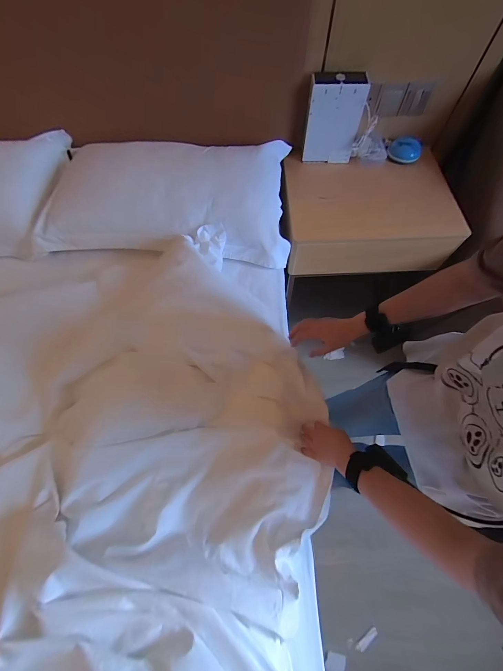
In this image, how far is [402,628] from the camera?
94.7 centimetres

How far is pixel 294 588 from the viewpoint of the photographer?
1.479ft

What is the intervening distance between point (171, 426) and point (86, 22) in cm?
117.4

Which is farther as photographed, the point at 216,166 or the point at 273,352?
the point at 216,166

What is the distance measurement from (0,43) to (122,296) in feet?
3.385

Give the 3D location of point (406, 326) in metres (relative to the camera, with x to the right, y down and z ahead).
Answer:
(0.280, -0.017, 0.488)

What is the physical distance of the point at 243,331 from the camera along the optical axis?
0.610m

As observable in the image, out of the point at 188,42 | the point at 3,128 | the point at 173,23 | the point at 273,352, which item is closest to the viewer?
the point at 273,352

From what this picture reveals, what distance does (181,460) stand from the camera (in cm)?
53.6

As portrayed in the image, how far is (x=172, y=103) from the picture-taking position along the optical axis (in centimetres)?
102.4

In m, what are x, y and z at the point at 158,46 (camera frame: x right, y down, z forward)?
(-0.266, -0.824, 0.772)

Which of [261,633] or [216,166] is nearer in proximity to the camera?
[261,633]

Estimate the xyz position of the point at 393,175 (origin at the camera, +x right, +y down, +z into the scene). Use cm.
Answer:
(50.4, -56.6, 95.9)

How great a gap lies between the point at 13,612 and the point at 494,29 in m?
1.709

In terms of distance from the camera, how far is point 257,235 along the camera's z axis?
0.803 meters

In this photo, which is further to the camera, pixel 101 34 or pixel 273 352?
pixel 101 34

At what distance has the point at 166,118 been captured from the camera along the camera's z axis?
1.104 meters

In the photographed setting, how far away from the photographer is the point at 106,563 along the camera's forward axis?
1.410 ft

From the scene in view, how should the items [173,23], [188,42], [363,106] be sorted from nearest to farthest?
[173,23], [188,42], [363,106]

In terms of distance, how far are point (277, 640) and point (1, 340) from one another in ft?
2.456

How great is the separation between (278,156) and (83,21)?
67.2 centimetres

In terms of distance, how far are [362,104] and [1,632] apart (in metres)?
1.397

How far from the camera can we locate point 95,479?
485 mm
